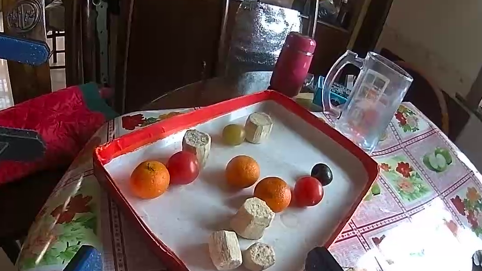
Input: What width must the gripper clear to close on the pale beige chunk at pixel <226, 255> (centimeters)? Say it as you would aloud.
Output: Two centimetres.
Input: i need the depth for the red-rimmed white tray at pixel <178, 220>
(Unit: centimeters) Say it as you would aloud.
Output: Twenty-four centimetres.
Input: Which would the camera see as farther away: the red tomato at pixel <183, 165> or the dark round fruit at pixel <319, 171>?
Output: The dark round fruit.
